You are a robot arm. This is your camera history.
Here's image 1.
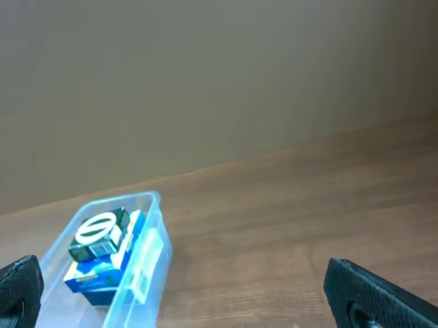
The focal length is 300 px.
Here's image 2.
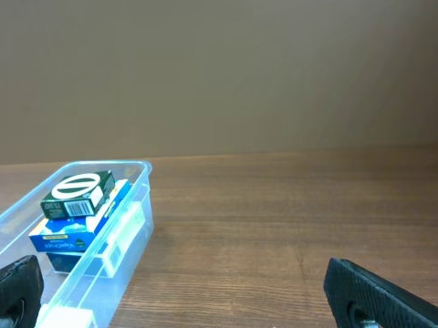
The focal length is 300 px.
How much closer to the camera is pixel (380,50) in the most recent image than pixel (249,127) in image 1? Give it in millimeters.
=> 93 millimeters
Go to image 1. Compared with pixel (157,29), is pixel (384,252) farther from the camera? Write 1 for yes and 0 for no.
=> 0
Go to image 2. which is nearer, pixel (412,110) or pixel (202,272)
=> Pixel (202,272)
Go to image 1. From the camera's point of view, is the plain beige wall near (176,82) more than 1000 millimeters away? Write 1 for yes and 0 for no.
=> 0
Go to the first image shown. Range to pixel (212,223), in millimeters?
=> Approximately 488 millimeters
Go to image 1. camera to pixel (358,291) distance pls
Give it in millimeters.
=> Approximately 83 millimeters
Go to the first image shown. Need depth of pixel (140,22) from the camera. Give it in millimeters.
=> Approximately 516 millimeters
